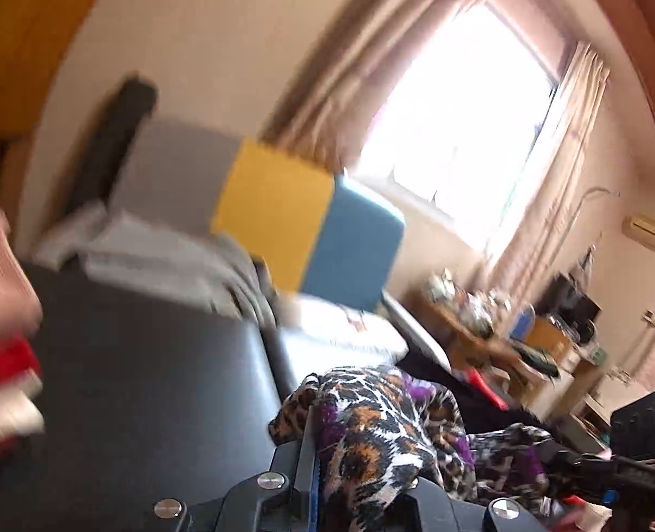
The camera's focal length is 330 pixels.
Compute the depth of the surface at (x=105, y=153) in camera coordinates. 95 centimeters
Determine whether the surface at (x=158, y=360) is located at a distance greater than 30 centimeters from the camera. yes
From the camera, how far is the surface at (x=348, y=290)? 138 centimeters
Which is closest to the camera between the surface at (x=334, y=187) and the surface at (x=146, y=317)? the surface at (x=146, y=317)
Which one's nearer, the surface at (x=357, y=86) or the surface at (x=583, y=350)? the surface at (x=357, y=86)
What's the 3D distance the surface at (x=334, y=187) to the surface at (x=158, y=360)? 100 centimeters
